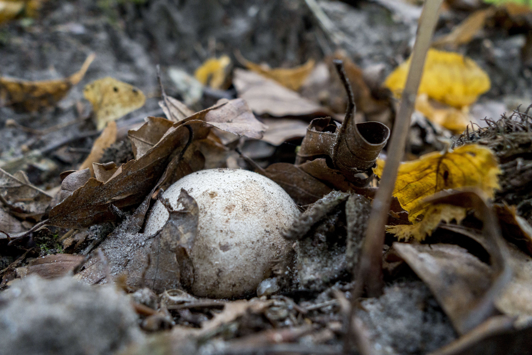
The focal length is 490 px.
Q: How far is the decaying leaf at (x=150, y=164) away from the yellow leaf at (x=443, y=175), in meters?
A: Roughly 0.100 meters
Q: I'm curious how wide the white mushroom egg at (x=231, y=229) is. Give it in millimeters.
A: Roughly 50 millimeters
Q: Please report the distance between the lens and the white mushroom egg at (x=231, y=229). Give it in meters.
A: Roughly 0.155 meters
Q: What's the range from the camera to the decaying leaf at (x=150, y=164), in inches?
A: Roughly 6.9 inches
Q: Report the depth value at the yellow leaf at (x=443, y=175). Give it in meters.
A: Roughly 0.148 meters
